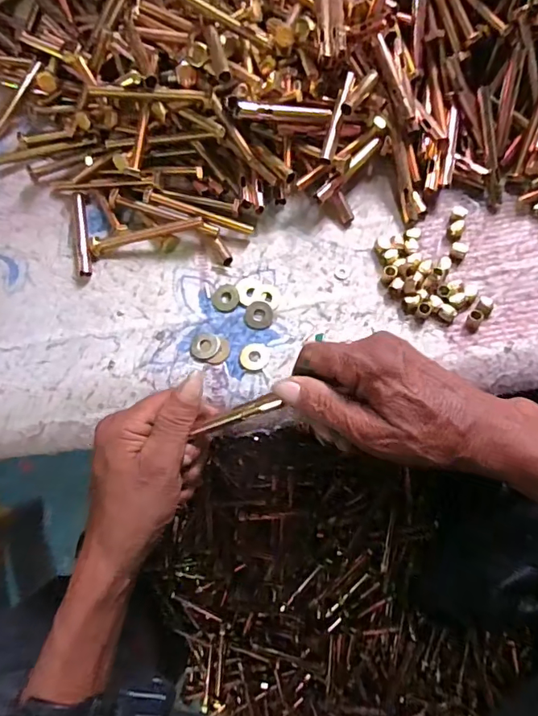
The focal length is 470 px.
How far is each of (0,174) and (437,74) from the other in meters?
0.425

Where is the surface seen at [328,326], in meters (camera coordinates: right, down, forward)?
(0.051, -0.028, 0.407)

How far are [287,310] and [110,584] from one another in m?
0.246

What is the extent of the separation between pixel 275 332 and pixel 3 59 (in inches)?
14.85

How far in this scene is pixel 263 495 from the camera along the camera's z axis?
0.653 meters

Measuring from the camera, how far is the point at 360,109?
0.430 meters

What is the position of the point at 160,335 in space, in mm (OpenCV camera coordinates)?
(-94, -20, 409)

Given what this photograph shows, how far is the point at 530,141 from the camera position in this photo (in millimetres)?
422

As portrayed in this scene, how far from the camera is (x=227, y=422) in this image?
31.4cm

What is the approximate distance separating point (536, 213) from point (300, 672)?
709 millimetres

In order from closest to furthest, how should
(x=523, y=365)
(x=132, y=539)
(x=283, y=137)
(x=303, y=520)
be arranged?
1. (x=132, y=539)
2. (x=523, y=365)
3. (x=283, y=137)
4. (x=303, y=520)

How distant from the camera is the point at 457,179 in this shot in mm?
442

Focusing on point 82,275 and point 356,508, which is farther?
point 356,508

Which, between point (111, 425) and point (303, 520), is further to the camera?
point (303, 520)

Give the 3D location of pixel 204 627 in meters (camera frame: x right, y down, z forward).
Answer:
(-0.100, 0.421, 0.733)

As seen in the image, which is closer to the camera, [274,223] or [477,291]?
[477,291]

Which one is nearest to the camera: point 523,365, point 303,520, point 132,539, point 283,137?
point 132,539

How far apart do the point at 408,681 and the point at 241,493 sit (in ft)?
1.247

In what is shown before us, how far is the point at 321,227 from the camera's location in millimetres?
439

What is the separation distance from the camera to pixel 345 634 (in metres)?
0.689

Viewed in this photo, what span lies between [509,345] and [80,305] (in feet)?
1.208

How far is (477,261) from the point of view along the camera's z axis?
0.421 meters

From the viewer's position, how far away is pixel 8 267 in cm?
43.3
